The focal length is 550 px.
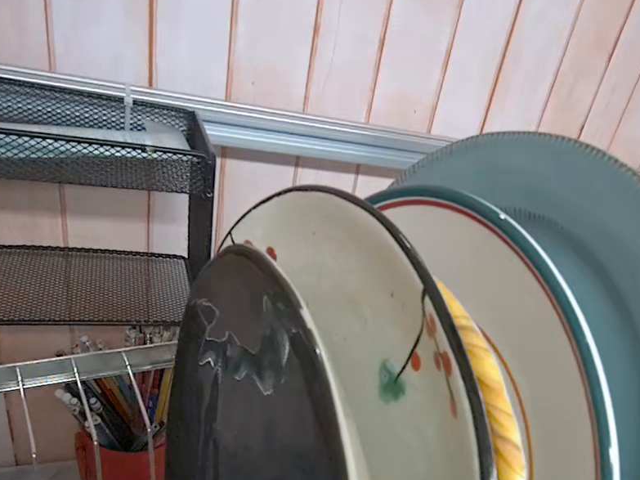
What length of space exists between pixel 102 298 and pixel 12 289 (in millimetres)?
77

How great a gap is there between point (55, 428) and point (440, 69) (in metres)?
0.55

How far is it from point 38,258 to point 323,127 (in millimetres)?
294

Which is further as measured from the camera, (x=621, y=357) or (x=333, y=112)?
(x=333, y=112)

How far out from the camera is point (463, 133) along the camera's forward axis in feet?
2.09

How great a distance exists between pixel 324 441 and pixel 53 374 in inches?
8.68

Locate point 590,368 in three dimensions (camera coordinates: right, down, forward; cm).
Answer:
(7.7, 3.4, 14.6)

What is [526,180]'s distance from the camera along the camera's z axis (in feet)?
0.71

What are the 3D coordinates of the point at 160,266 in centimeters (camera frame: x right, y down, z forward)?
(-16.3, 3.2, 59.8)

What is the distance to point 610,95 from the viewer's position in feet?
2.19

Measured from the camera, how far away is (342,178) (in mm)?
622

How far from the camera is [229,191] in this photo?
592mm

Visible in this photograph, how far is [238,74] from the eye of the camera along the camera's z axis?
0.55 m

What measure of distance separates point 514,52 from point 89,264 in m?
0.48

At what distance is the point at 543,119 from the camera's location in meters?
0.66

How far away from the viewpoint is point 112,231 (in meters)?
0.57

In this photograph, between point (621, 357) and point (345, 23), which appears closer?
point (621, 357)

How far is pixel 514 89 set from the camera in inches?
24.89

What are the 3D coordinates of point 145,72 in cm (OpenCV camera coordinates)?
(-14.5, -12.7, 52.6)

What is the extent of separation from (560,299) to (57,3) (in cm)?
46.7
